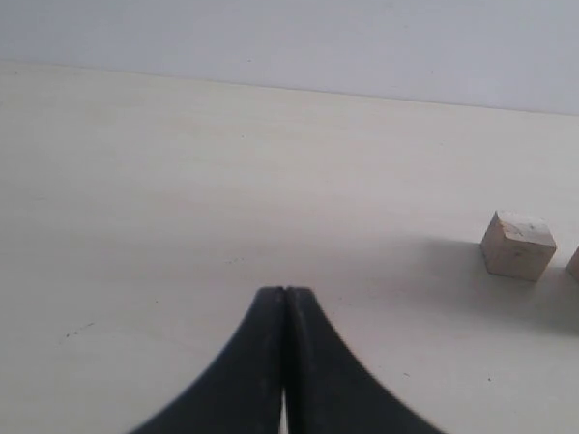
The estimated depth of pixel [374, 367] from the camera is 31.7 cm.
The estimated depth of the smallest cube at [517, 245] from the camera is 38.1 cm.
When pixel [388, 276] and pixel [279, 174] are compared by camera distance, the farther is pixel [279, 174].
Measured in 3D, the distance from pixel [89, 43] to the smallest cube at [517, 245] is 57.0 cm.
